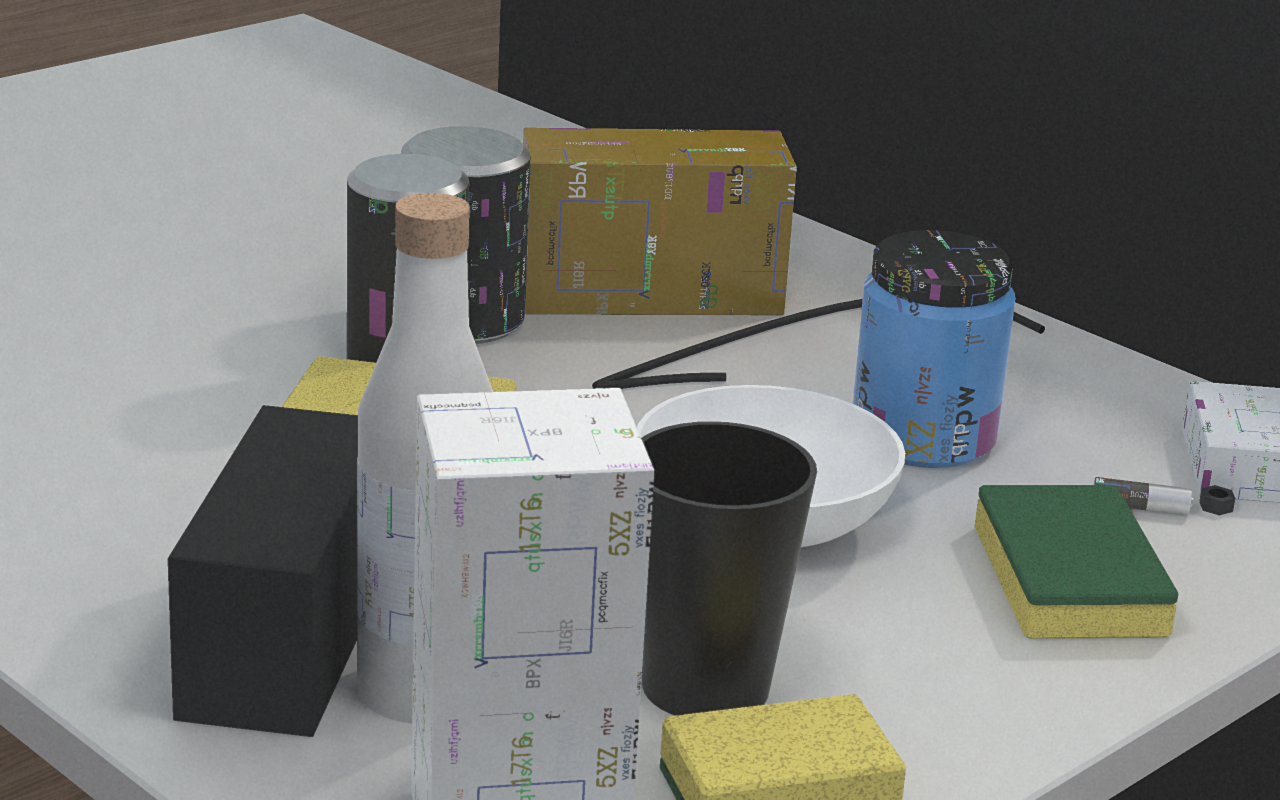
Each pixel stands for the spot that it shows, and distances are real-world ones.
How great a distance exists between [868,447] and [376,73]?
28.28 inches

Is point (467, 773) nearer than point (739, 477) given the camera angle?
Yes

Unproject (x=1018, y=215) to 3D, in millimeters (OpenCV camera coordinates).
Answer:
(274, -134, 1822)

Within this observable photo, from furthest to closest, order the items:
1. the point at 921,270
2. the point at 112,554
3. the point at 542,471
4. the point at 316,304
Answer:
the point at 316,304 → the point at 921,270 → the point at 112,554 → the point at 542,471

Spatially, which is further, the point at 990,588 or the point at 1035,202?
the point at 1035,202

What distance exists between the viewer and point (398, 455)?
1.044 m

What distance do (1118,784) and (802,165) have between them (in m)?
0.916

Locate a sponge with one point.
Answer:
[1074, 562]

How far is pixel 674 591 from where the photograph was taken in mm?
1081

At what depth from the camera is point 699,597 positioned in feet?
3.536

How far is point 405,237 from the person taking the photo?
1020 mm

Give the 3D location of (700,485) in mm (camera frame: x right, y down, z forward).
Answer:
(27, 38, 1132)

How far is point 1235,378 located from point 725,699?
2.407ft

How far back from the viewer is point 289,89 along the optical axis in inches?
72.60

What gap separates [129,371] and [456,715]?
20.22 inches

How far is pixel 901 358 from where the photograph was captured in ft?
4.327

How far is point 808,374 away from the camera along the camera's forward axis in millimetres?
1446

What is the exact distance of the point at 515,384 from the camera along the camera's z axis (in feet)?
4.428
